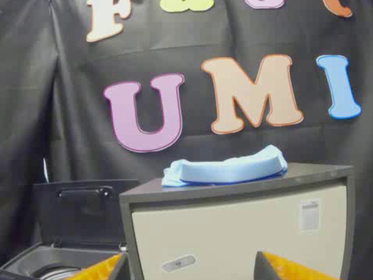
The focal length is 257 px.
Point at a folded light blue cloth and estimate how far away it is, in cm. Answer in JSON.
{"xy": [226, 167], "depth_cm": 37.6}
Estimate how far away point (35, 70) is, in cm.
76.2
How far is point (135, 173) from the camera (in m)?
0.881
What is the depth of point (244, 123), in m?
0.843
